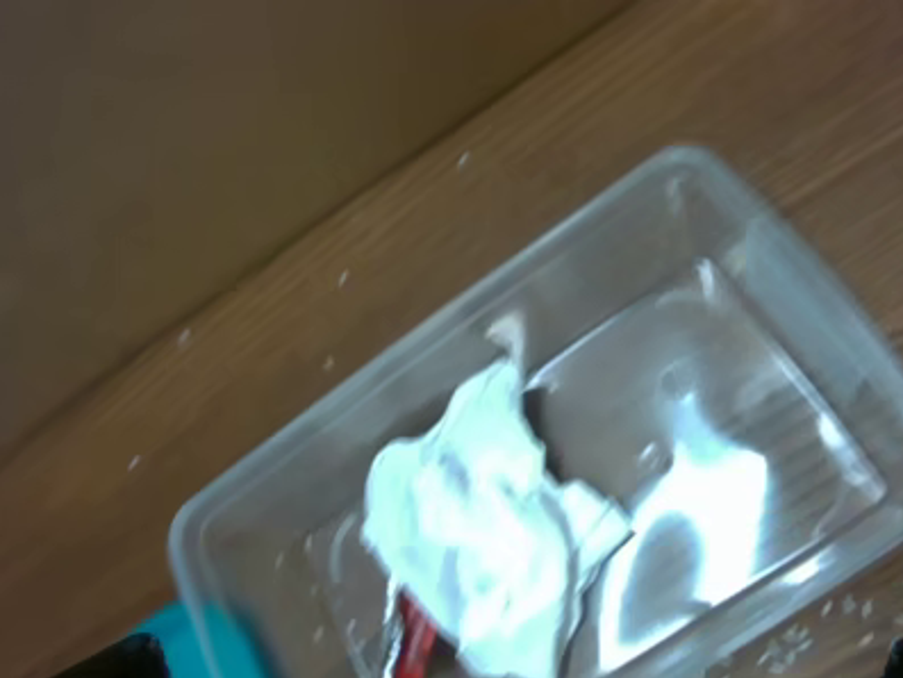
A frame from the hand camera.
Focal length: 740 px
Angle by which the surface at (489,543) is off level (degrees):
8 degrees
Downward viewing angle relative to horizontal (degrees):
60 degrees
